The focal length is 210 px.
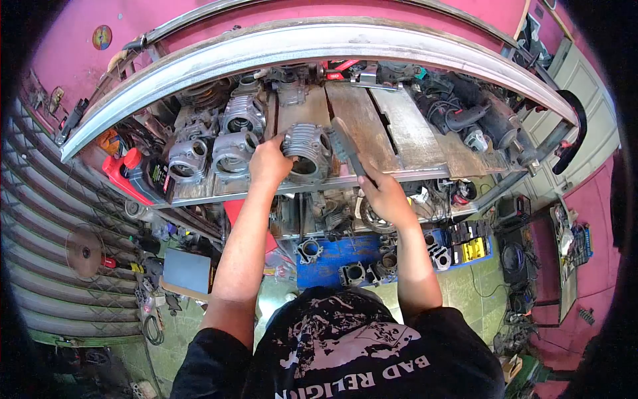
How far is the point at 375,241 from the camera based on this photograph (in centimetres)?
101.4

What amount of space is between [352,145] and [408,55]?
0.265 meters

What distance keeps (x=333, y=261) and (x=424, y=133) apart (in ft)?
2.355

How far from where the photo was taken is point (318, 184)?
510mm

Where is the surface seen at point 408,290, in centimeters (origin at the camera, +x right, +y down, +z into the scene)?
(19.0, 17.9, 34.9)

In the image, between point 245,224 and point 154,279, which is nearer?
point 245,224

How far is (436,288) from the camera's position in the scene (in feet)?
1.115

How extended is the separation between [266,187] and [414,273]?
1.076 feet

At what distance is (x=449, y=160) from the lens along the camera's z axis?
0.523 meters

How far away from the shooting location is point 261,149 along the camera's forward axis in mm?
403

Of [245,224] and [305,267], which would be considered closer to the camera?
[245,224]

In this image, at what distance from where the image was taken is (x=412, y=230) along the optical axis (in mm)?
337

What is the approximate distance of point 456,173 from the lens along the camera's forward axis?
50.9 cm

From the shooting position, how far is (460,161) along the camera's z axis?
51.9 cm

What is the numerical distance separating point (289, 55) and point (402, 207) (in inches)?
11.73

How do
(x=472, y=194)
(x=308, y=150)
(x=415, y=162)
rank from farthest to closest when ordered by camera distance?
(x=472, y=194), (x=415, y=162), (x=308, y=150)

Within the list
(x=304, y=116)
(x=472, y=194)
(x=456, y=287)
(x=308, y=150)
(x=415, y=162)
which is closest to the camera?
(x=308, y=150)

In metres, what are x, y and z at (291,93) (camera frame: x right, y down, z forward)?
(-0.072, -0.354, 0.613)

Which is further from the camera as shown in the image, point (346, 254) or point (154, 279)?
point (154, 279)

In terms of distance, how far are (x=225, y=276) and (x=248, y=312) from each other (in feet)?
0.259

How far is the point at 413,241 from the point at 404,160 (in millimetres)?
287

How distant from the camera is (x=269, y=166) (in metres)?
0.389

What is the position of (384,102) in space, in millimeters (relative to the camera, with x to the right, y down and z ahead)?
(255, -353, 646)
